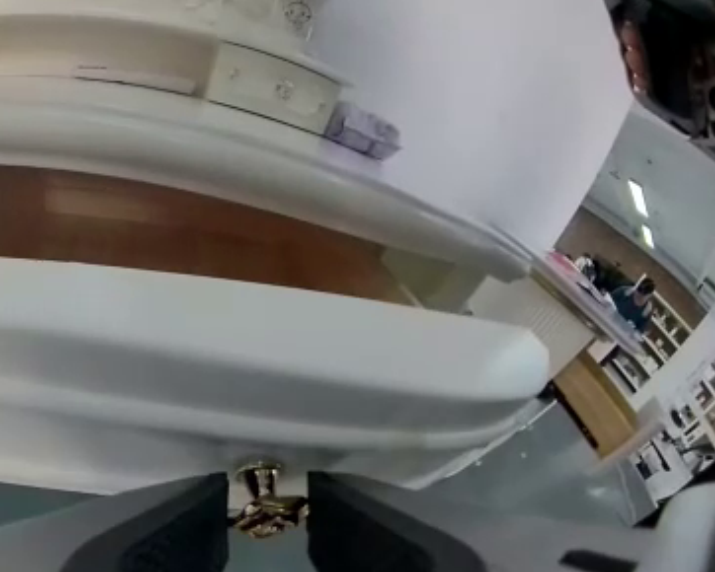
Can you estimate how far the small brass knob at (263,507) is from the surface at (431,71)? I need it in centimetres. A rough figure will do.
75 centimetres.

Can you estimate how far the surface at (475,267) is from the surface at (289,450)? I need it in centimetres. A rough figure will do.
22 centimetres.

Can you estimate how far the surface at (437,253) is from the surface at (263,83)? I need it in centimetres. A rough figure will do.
31 centimetres.

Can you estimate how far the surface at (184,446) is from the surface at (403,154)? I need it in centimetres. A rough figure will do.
72 centimetres.

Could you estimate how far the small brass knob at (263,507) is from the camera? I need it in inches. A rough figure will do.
3 inches.

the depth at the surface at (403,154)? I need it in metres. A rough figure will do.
0.69 metres.

